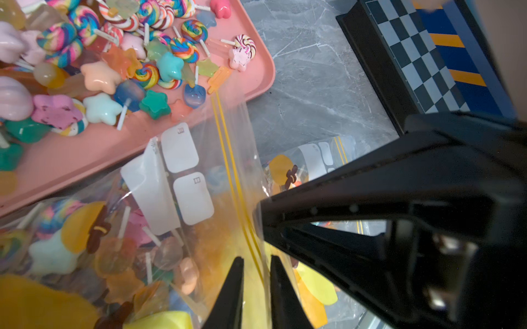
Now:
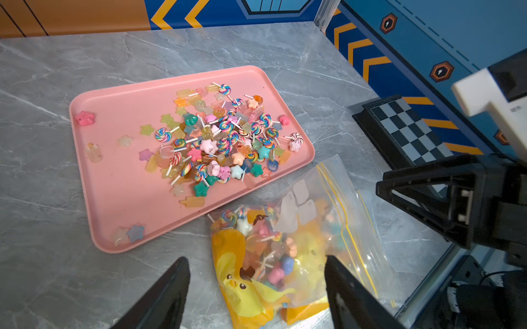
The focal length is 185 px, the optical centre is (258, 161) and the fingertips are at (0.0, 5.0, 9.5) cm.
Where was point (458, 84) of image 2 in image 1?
out of view
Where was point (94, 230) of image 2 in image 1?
out of view
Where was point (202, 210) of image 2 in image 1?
[7, 203]
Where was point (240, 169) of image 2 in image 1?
[111, 102]
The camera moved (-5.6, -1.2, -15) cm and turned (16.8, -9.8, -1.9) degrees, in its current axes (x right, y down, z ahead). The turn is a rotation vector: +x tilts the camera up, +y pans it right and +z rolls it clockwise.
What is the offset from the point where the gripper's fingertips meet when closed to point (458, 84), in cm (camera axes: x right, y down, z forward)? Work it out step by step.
Match in image 1: out of view, so can't triangulate
Depth by eye ≈ 16.2 cm
Right of the camera ≈ 17.6 cm
Down from the camera ≈ -6.3 cm
Offset = (right, down, depth) - fingertips = (17.6, -6.3, 16.2) - (0.0, 5.0, 9.5) = (17.6, -11.3, 6.7) cm
Would closing now pinch that exact spot? no
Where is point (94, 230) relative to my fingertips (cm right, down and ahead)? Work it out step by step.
Match in image 1: out of view, so can't triangulate
Depth by eye ≈ 23.3 cm
Right of the camera ≈ -20.6 cm
Down from the camera ≈ 8.2 cm
Offset = (right, down, depth) - fingertips = (-20.6, 8.2, 23.3) - (0.0, 5.0, 9.5) = (-20.6, 3.2, 13.8) cm
Would closing now pinch that exact spot? no
